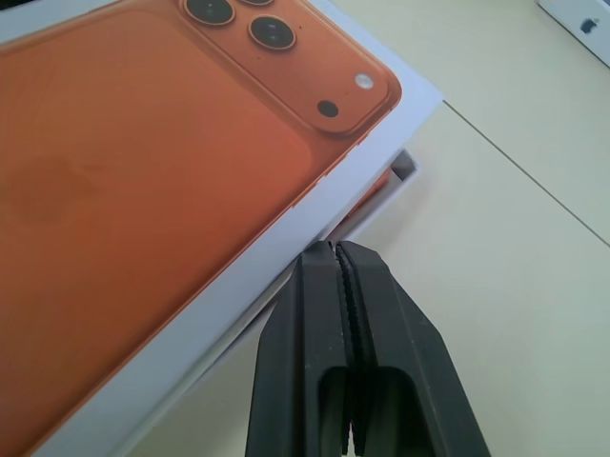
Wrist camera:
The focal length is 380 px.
1. From point (x=46, y=391), how far is point (x=357, y=343), in centimeters?
It comes to 5.8 cm.
2. Is the camera closer to point (x=369, y=334) than to point (x=300, y=86)? Write 1 for yes and 0 for no.
1
3. point (x=280, y=253) further than 20 cm from cam
Write 1 for yes and 0 for no.
0
4. Which is closest to the camera between point (x=168, y=170) and point (x=46, y=391)?
It looks like point (x=46, y=391) is nearer.
5. How far would I have to move to get from point (x=93, y=357) to point (x=300, y=86) in a straight line, in centimeters?
About 9.3 cm.
